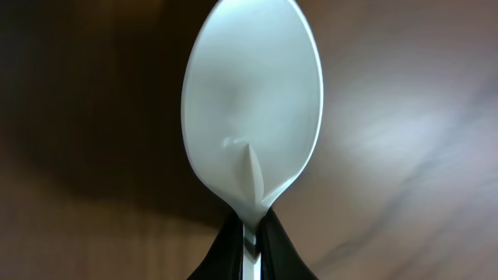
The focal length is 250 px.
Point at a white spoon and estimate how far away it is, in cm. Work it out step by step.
Pixel: (263, 140)
Endpoints: (182, 121), (320, 121)
Span in the image = 320 - 182 = 138 px
True span ~ 4.3 cm
Depth = focal length * true span / span in the image = 250 * 4.3 / 138 = 7.8 cm
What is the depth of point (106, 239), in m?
0.106
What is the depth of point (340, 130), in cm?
7.9
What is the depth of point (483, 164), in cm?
8.2
